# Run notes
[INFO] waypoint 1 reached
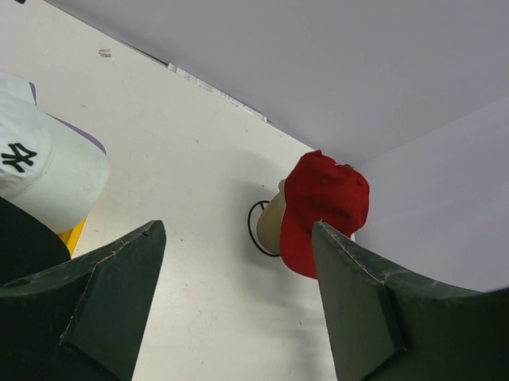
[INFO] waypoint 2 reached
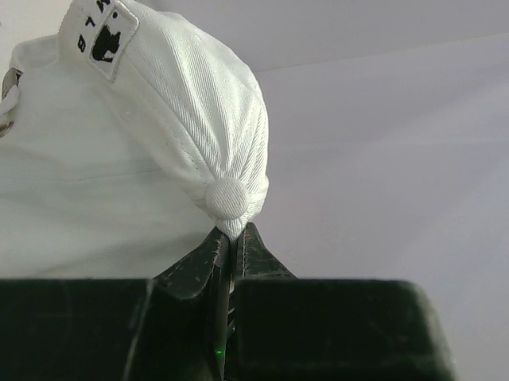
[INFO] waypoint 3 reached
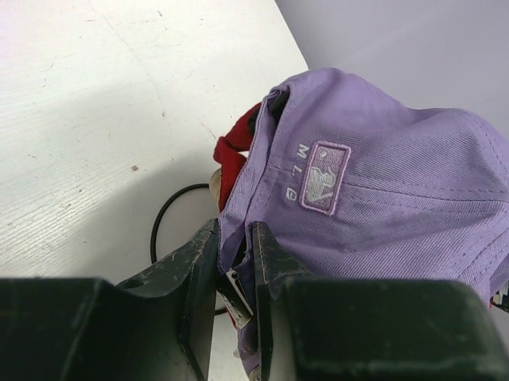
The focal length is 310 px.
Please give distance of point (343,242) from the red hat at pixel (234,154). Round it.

0.07 meters

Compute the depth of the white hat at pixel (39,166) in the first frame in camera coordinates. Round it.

0.40 meters

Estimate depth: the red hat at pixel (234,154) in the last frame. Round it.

0.17 meters

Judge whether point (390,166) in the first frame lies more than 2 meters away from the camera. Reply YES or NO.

NO

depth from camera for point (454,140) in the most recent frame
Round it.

0.14 meters

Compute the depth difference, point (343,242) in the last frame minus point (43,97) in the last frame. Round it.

-0.14 meters

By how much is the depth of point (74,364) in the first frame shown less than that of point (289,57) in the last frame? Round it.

0.45 meters

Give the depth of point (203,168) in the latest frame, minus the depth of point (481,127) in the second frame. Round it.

-0.35 meters

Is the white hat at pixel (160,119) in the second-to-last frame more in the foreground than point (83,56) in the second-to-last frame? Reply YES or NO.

YES

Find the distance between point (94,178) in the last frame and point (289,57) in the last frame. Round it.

0.39 meters

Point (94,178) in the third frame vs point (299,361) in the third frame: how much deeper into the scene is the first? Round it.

0.26 meters

